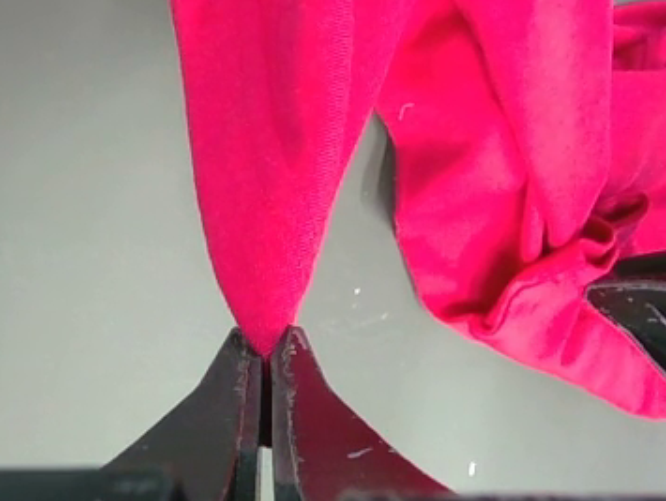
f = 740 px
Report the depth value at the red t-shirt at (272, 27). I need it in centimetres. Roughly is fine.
It's 17 centimetres away.
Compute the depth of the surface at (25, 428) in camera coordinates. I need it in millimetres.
Roughly 279 millimetres from the viewpoint.
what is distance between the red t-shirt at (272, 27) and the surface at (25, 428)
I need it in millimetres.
The distance is about 197 millimetres.
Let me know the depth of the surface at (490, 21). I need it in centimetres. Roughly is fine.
Close to 27 centimetres.
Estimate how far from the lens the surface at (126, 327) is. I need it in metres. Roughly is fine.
Depth: 0.29 metres.
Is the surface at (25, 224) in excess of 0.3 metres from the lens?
No
